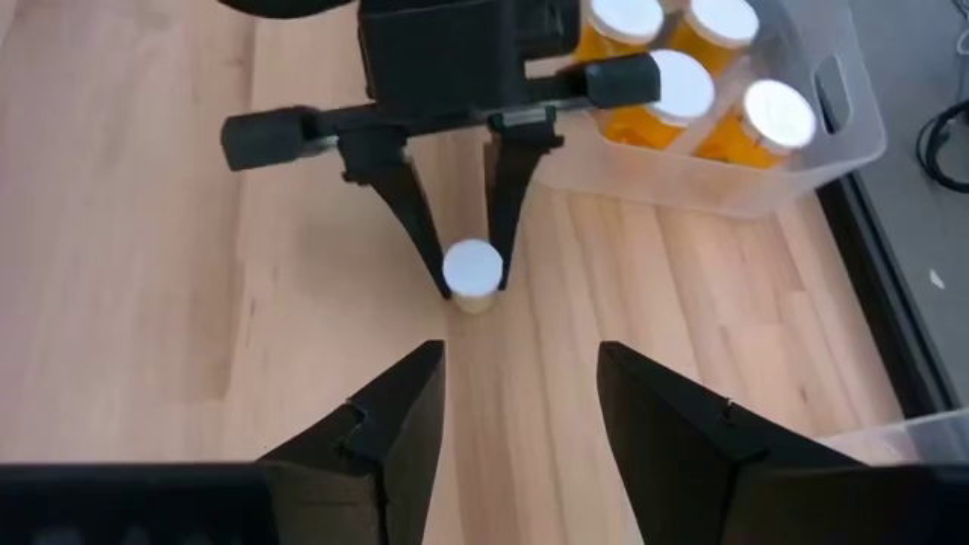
Q: Describe the bottle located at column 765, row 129's position with the gripper's fingertips as the reference point: three values x, y, z in cm, camera axes x right, y up, z backward.
A: (14.0, 9.5, -14.8)
